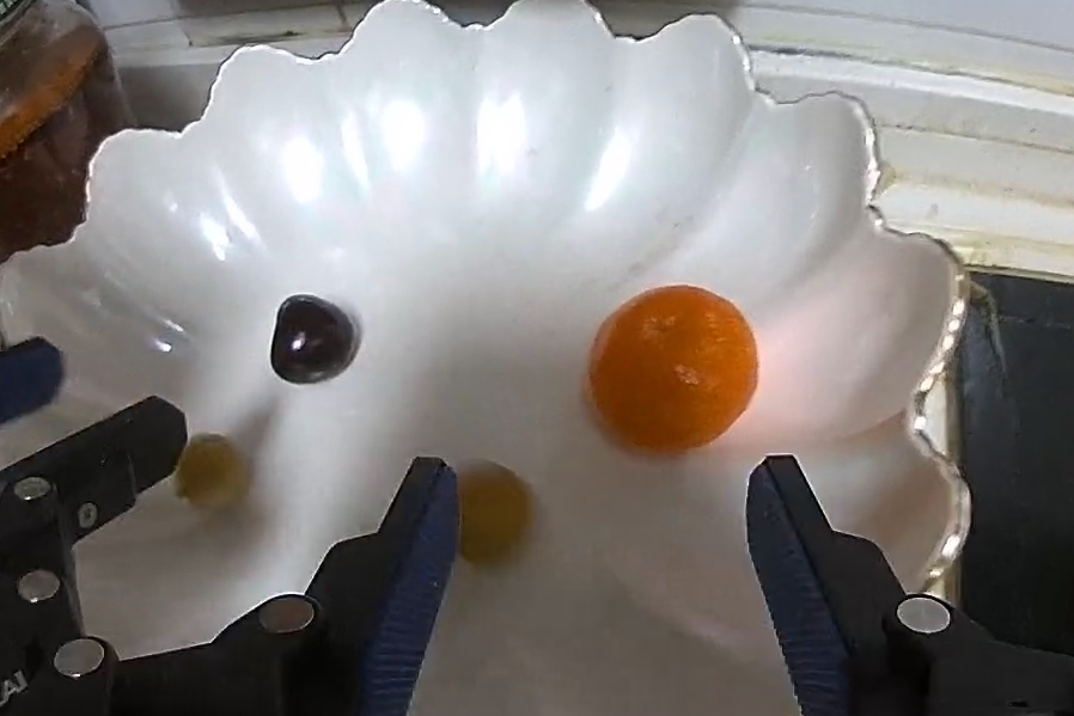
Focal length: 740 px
- If this photo were printed and then turned round through a half circle, which side would the dark cherry near x=316, y=340 be on, right or left?
- Right.
- Suppose the dark cherry near x=316, y=340 is pushed on its right side, camera view. Does it slide toward the orange near x=675, y=361?
- No.
